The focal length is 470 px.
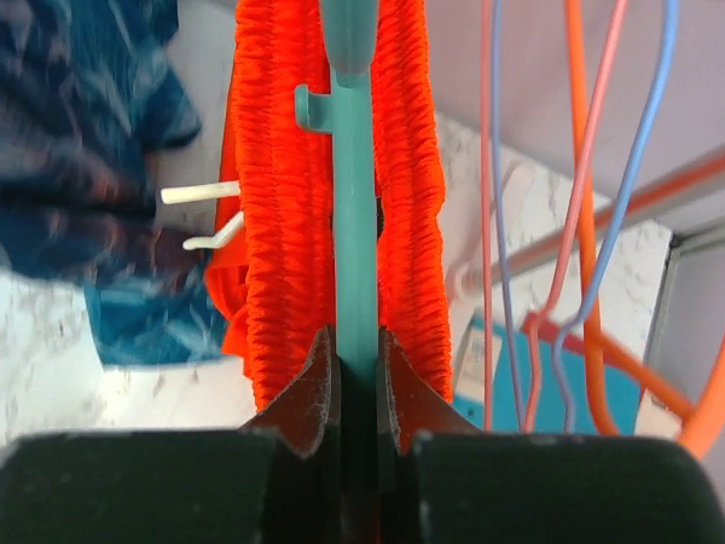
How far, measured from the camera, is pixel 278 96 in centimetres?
15.6

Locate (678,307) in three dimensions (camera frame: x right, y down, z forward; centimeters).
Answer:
(45.1, 5.1, 66.2)

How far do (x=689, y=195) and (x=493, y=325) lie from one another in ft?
1.074

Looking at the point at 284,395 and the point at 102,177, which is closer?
the point at 284,395

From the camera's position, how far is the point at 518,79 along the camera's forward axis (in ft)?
1.787

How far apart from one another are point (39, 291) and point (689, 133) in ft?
2.407

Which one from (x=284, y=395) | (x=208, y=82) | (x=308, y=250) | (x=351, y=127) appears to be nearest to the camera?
(x=284, y=395)

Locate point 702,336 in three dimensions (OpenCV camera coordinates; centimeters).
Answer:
(44.3, 8.4, 60.3)

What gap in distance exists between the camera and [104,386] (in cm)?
49.6

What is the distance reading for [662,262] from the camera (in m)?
0.659

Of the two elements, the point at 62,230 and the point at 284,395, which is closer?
the point at 284,395

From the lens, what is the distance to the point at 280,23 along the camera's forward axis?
160 mm

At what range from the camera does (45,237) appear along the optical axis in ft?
0.847

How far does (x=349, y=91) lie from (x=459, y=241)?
19.85 inches

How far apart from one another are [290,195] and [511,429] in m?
0.476

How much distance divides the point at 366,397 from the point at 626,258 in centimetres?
65.2

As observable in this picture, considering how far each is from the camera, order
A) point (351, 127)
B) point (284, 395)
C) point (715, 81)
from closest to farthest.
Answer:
point (284, 395) → point (351, 127) → point (715, 81)

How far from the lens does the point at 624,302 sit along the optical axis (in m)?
0.632

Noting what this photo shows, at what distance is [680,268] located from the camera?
683 millimetres

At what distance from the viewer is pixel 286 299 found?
0.484 feet

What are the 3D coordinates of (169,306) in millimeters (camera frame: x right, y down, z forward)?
(-204, 37, 503)

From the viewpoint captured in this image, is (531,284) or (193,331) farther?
(531,284)

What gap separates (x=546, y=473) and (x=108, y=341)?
0.540 metres
